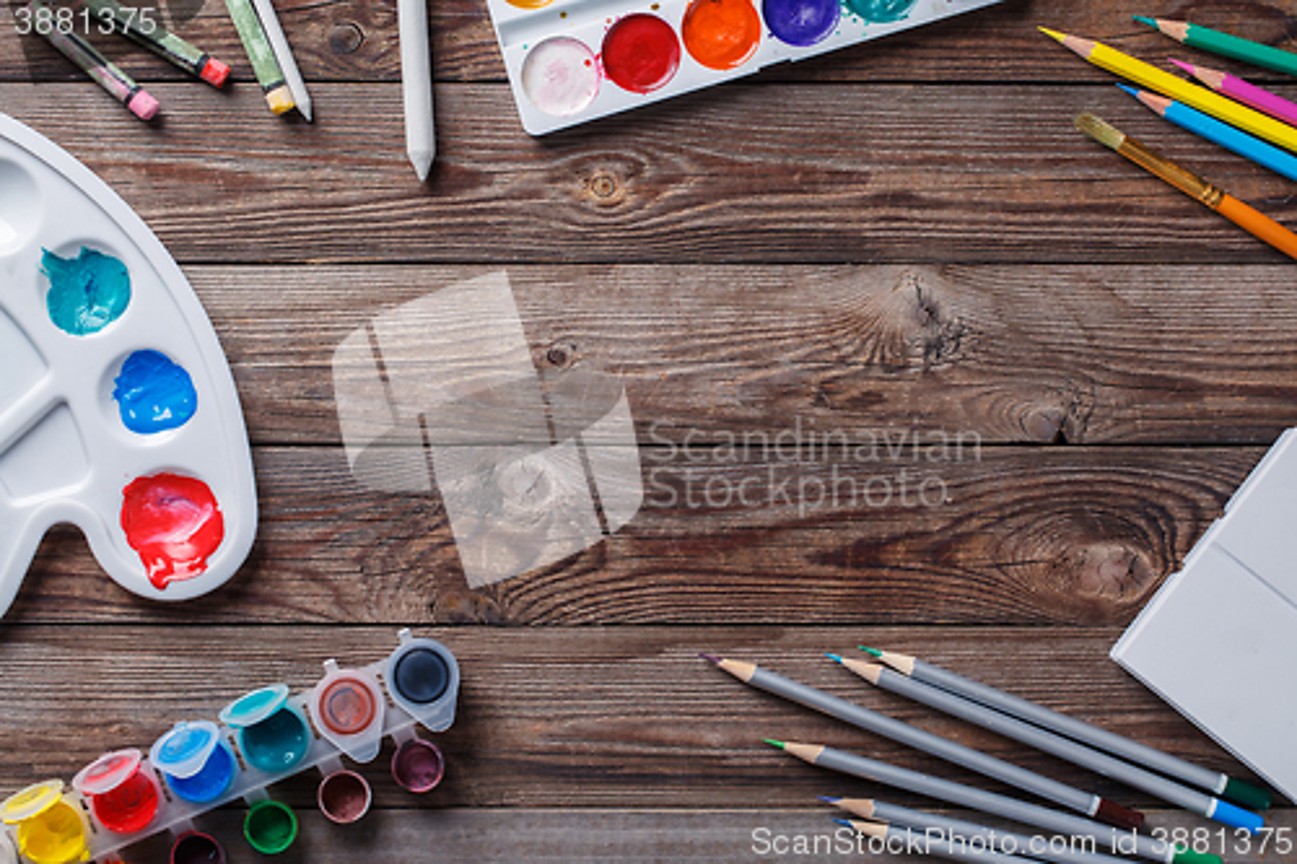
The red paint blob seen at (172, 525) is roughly 4 centimeters across.
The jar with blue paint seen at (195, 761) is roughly 3 centimeters across.
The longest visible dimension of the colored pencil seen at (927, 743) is 18 centimeters.
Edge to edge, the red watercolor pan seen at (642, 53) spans 3 centimeters.
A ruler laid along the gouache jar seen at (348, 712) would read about 4 centimeters.
